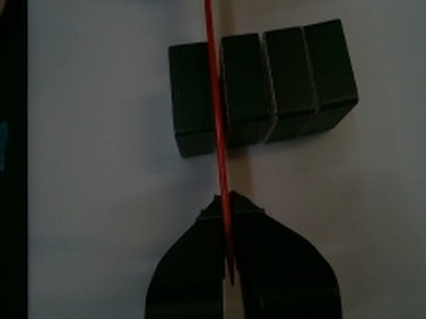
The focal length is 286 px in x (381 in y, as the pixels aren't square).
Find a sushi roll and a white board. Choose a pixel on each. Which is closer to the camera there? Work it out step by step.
Sushi roll: pixel (288, 85), depth ≈ 14.0 cm
White board: pixel (94, 200), depth ≈ 16.6 cm
Compare the depths: 14.0 < 16.6
Answer: sushi roll
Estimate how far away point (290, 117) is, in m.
0.139
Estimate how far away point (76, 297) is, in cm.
15.7
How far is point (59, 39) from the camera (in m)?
0.183
